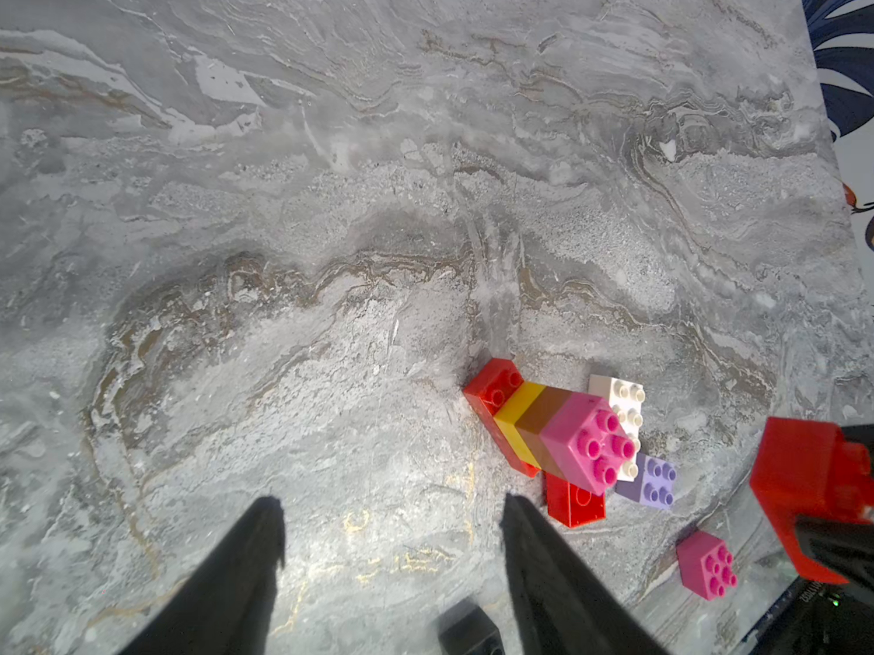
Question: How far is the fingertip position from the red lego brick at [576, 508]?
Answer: Approximately 21.3cm.

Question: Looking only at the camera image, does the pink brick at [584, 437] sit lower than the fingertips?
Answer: No.

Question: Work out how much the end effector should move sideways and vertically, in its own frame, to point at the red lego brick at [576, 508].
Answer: Right 11.9cm, down 14.0cm.

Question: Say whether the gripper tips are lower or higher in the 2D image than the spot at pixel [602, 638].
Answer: Higher.

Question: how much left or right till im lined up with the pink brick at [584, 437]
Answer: Right 9.1cm.

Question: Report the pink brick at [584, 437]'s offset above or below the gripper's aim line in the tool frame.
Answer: Down 5.2cm.

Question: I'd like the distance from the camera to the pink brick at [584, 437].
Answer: Approximately 18.8cm.

